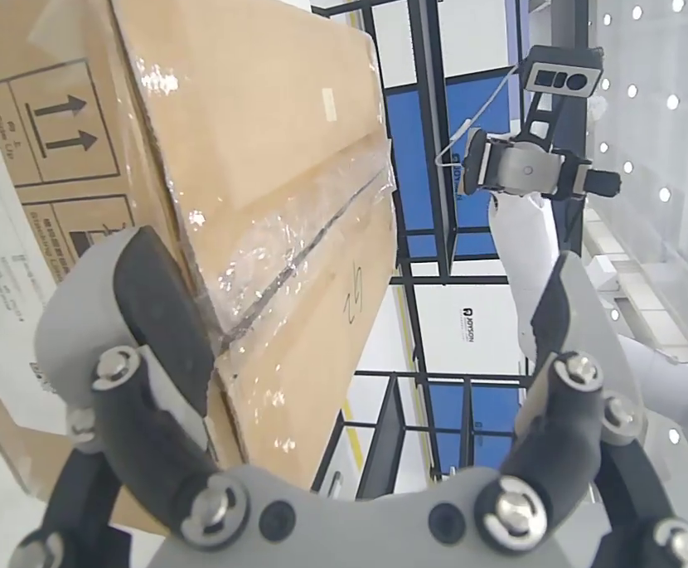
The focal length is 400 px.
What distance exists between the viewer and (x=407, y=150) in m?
3.062

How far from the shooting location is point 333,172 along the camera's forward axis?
24.8 centimetres

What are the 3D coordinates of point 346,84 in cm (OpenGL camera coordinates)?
(0.1, 14.1, -27.0)

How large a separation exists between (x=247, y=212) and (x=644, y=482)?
14.2 centimetres

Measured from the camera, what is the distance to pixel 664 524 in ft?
0.207

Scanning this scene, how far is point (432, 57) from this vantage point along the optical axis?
108.9cm

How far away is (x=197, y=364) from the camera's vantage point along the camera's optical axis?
0.321 feet

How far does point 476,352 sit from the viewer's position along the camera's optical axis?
12.270 ft

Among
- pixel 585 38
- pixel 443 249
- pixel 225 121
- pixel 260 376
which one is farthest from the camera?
pixel 443 249

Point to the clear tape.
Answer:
[297,249]

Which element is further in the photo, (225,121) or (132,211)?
(225,121)

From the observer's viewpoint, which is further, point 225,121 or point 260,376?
point 260,376

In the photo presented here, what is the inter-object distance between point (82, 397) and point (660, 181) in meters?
6.049

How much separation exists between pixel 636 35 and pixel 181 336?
612.3 centimetres

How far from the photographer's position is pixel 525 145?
36.9 centimetres

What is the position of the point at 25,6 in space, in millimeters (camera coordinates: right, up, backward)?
(-88, 75, -99)

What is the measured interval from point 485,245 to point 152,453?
3465 mm

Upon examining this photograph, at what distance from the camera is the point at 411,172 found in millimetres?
3150
